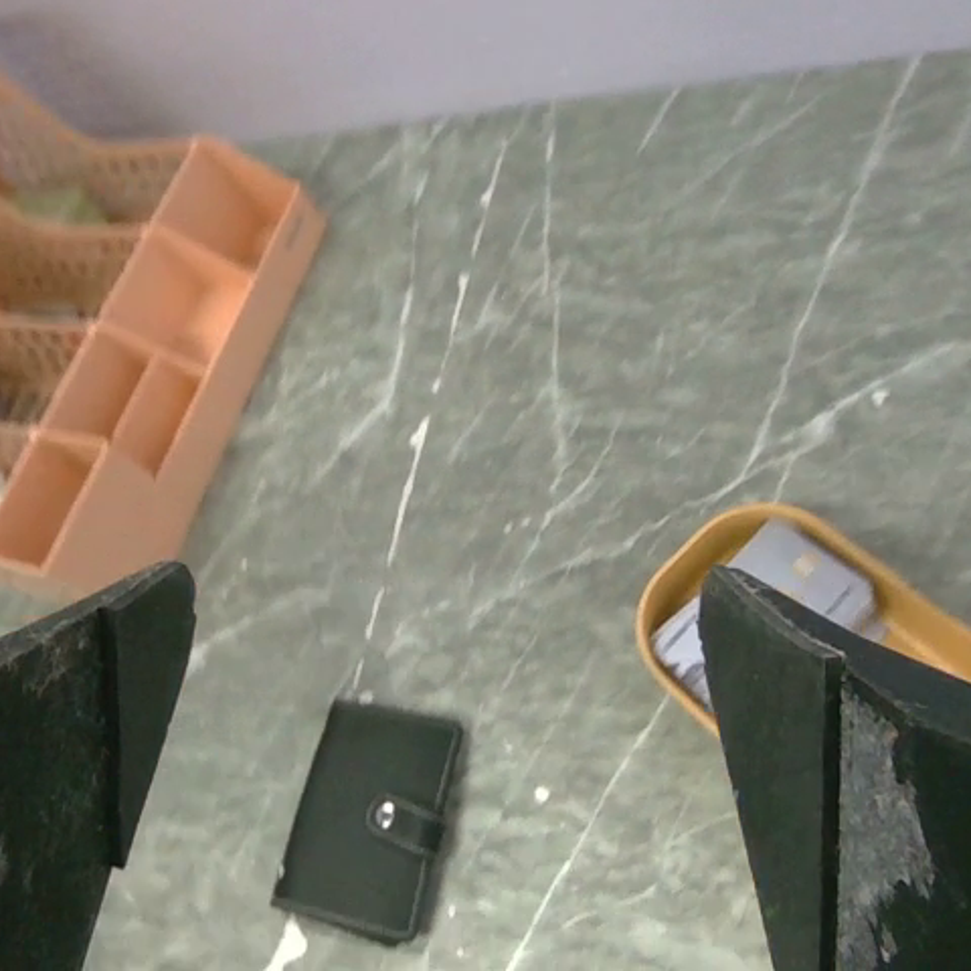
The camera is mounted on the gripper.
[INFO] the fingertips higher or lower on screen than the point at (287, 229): Lower.
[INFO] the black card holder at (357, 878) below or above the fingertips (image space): Below.
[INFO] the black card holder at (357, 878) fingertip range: 325 mm.
